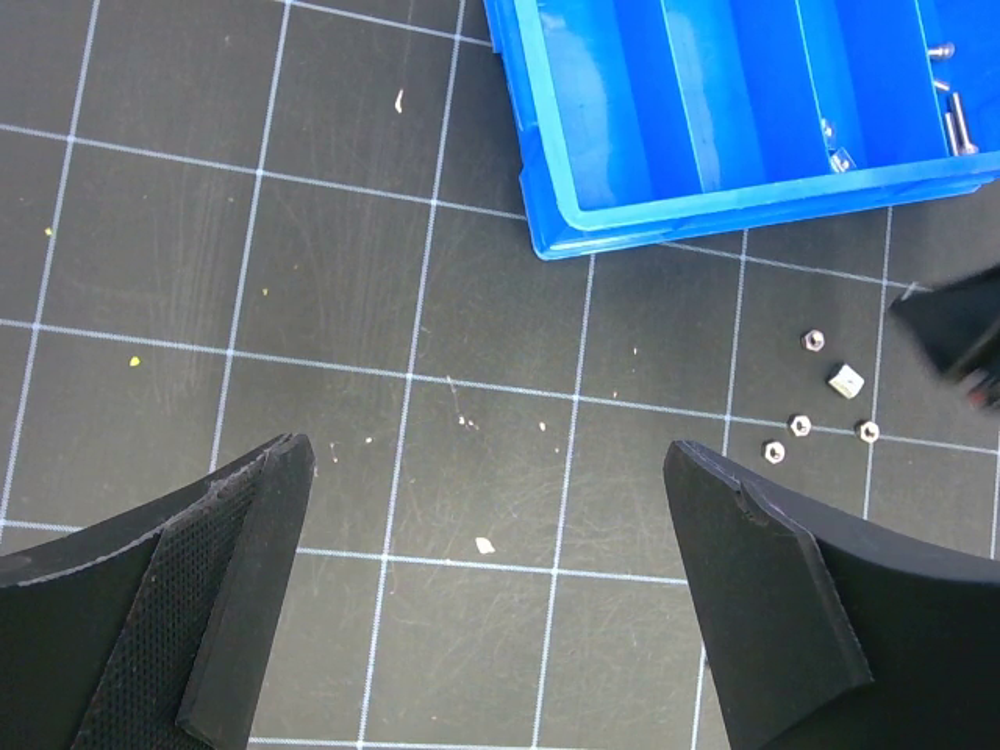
Query: How should I move, left or right, to get my gripper in line with the hex nut located at 800,425?
Result: right
Query: Lateral offset direction of the bright blue rectangular plastic tray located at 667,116 relative to the TCP: left or right?
Result: right
Query: In gripper-forward terms, how far away is the hex nut located at 800,425 from the tips?
Result: roughly 15.5 cm
